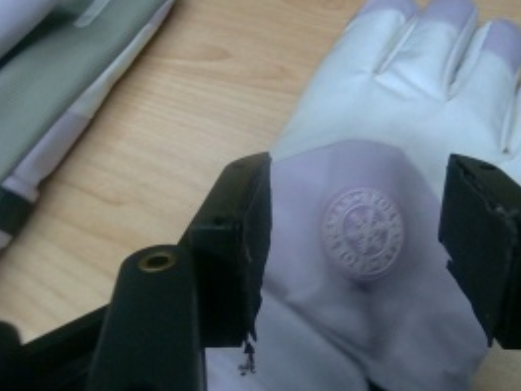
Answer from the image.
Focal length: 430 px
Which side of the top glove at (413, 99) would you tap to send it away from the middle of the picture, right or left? left
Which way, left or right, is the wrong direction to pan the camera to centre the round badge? left
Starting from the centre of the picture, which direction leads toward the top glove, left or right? right
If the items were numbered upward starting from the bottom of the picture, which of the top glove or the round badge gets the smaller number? the round badge
